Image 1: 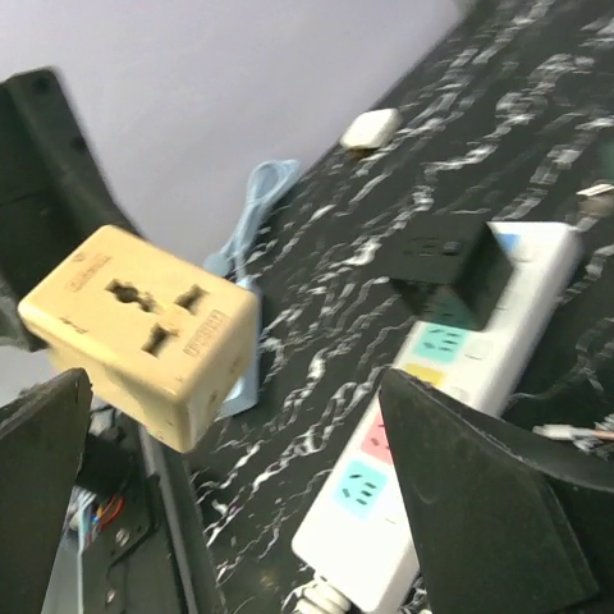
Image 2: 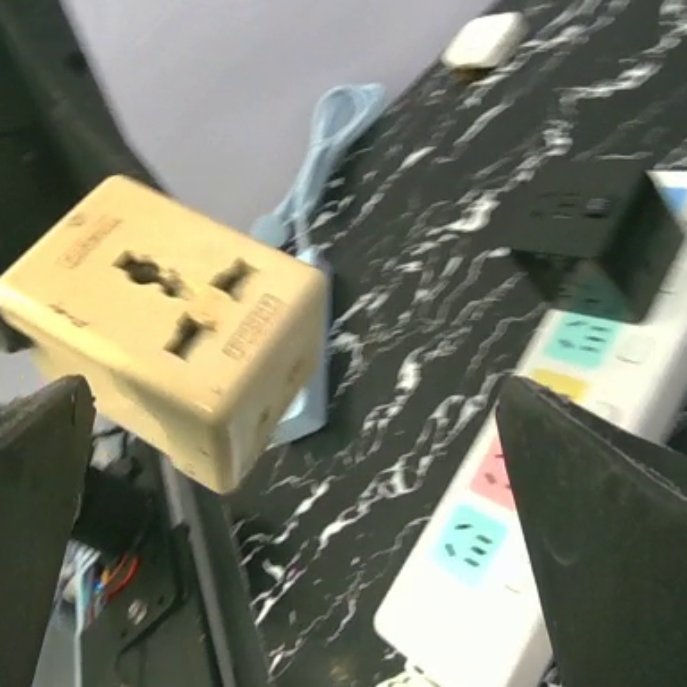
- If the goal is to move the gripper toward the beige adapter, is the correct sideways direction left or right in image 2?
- Left
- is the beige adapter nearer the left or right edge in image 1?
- Left
